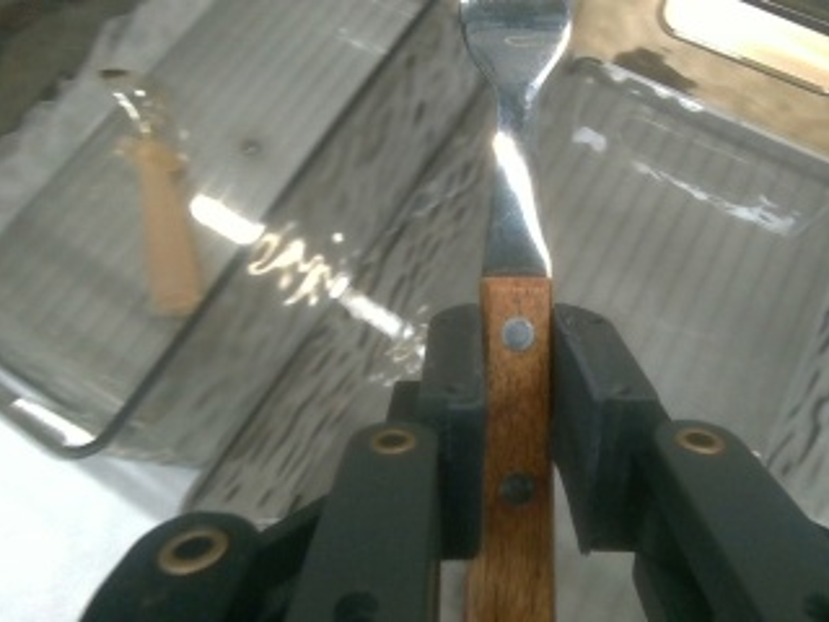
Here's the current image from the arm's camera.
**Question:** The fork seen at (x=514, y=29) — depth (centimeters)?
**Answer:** 9.5

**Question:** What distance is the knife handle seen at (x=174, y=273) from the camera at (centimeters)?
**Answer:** 24.2

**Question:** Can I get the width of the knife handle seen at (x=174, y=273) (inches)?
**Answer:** 0.8

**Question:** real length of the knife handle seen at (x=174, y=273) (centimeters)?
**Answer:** 7.9

